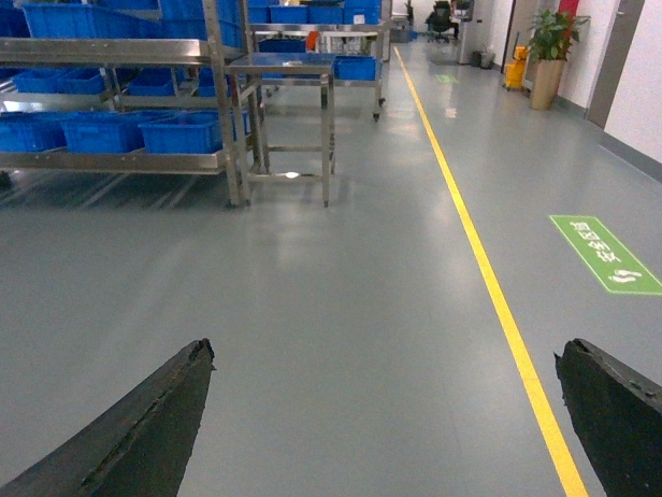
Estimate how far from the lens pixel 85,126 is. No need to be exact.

around 233 centimetres

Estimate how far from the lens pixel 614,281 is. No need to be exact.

around 189 centimetres

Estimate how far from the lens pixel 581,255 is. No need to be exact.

around 209 centimetres

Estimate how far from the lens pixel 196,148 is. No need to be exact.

around 229 centimetres

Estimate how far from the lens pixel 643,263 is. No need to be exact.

around 204 centimetres

